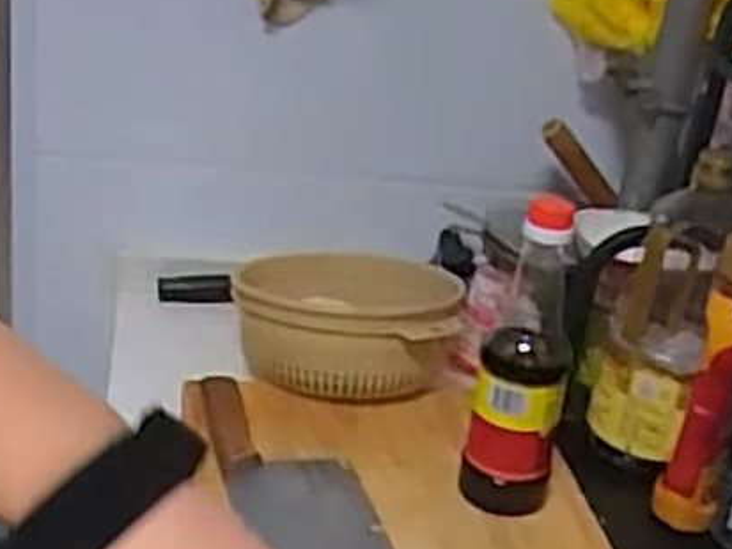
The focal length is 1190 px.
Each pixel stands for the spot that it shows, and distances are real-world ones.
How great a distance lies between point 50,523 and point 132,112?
1147 mm

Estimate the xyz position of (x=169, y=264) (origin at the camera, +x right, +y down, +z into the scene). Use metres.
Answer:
(-0.197, -0.009, 1.191)

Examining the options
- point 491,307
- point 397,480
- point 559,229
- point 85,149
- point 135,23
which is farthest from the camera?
point 85,149

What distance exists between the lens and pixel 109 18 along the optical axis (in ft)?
4.079

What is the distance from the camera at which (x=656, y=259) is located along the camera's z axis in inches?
37.19

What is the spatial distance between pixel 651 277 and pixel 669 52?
284 mm

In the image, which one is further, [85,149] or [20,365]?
[85,149]

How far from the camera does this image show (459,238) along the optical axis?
119.6cm

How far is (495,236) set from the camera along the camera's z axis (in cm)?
115.2

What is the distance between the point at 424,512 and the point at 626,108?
0.474m

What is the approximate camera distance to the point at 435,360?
1.005 m

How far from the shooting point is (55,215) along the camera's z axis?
143.2cm

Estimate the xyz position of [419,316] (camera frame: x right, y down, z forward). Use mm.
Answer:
(45, 35, 1000)

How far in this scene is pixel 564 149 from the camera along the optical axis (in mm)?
1153

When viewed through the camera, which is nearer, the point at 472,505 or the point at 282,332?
the point at 472,505

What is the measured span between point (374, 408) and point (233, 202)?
485 mm

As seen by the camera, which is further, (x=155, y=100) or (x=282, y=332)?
(x=155, y=100)

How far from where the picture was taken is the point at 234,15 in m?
1.235

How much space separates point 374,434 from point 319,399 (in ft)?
0.192

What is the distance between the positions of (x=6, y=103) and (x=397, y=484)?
79.9 cm

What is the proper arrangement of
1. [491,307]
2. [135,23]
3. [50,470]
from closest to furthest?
1. [50,470]
2. [491,307]
3. [135,23]

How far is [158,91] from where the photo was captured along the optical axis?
4.441 feet

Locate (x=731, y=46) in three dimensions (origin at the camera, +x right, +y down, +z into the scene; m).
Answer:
(0.277, -0.172, 0.912)
